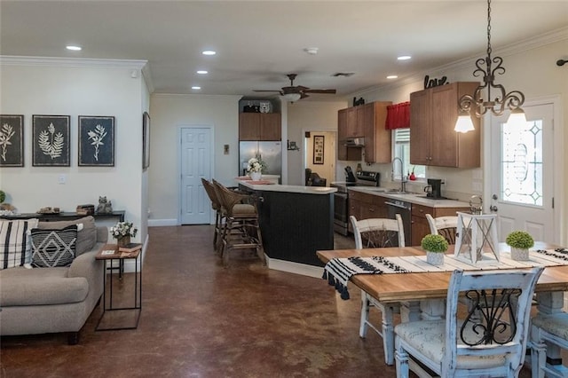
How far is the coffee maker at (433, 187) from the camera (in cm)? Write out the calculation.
Endpoints: (434, 178), (434, 198)
Actual size ≈ 27.8 cm
Size in pixels = 198 - 178 = 20 px
Focal length ≈ 440 px
Distance = focal length · actual size / size in pixels = 440 · 27.8 / 20 = 611.6 cm
